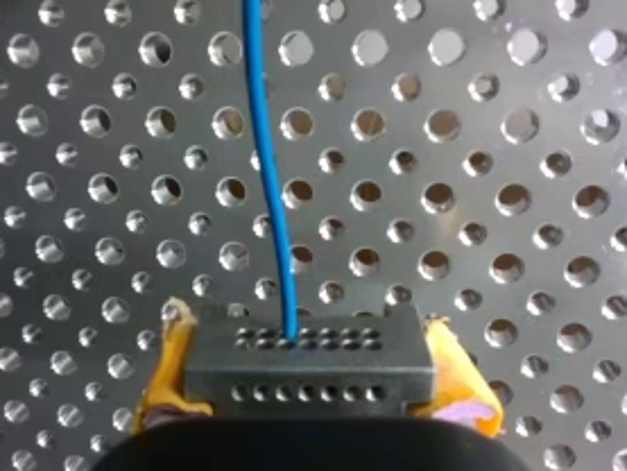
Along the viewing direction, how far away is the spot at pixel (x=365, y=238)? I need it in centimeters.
about 19.8 centimeters
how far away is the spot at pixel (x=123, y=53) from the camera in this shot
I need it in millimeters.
about 193 millimeters
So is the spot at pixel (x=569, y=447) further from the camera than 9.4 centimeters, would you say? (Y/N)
Y
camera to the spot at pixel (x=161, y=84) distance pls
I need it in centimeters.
about 19.4 centimeters
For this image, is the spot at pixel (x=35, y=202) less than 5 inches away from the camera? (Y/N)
N
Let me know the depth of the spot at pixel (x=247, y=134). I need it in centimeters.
about 19.4 centimeters
